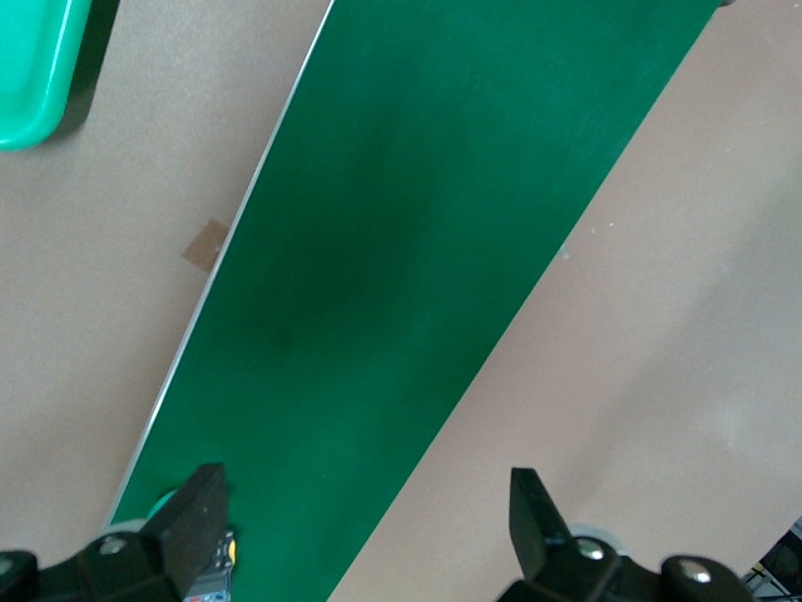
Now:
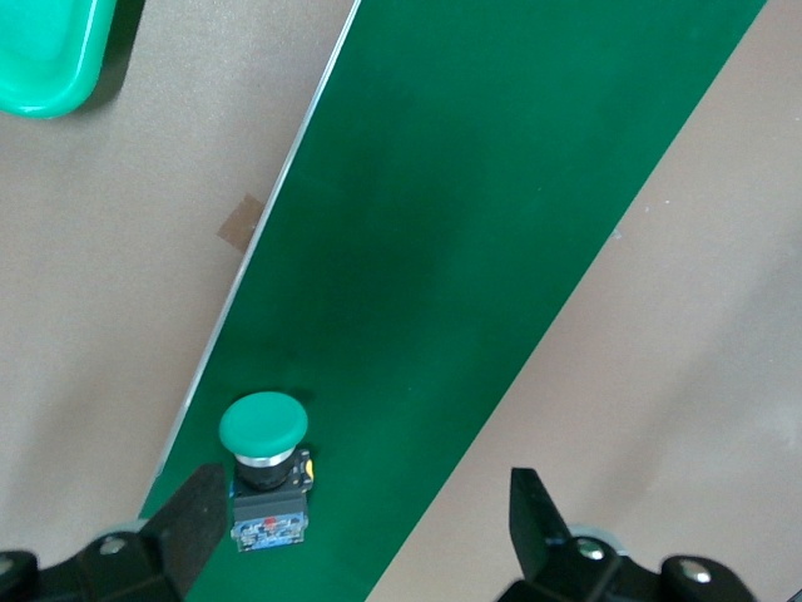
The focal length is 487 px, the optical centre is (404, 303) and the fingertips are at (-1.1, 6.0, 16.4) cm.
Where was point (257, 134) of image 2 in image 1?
[220, 163]
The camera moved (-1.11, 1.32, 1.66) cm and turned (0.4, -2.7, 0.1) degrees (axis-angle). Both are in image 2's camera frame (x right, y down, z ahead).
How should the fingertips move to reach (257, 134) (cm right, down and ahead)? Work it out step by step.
Match in image 1: (220, 163)
Lens distortion: small
Without the rotation = (220, 163) rotated by (-0.4, 2.7, -0.1) degrees = (246, 169)
Parallax in y = 169 − 134 = 35 px
Pixels from centre = 169 − 303 = -134 px
Depth = (focal length × move down − pixels from centre × move ahead) / parallax = (487 × 1.32 − (-134) × 1.66) / 35 = (642.84 − (-222.44)) / 35 = 865.28 / 35 = 24.7 cm
Right of the camera = (x − centre x) × depth / focal length = (257 − 404) × 24.7 / 487 = -7.5 cm
Down from the camera = (y − centre y) × depth / focal length = (134 − 303) × 24.7 / 487 = -8.6 cm
Offset = (right, down, depth) − fingertips = (-7.5, -8.6, 24.7) − (-1.1, 6.0, 16.4) = (-6.4, -14.6, 8.3) cm
Between the fingers? no
